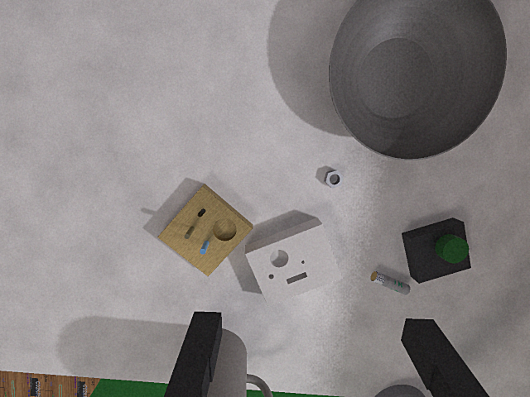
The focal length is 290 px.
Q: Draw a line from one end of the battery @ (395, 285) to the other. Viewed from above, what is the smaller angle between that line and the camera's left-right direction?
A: about 24 degrees
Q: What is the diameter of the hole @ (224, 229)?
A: about 2.8 cm
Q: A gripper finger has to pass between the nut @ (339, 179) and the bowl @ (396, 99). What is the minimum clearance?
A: about 4.6 cm
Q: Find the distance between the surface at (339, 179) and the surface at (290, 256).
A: about 10.8 cm
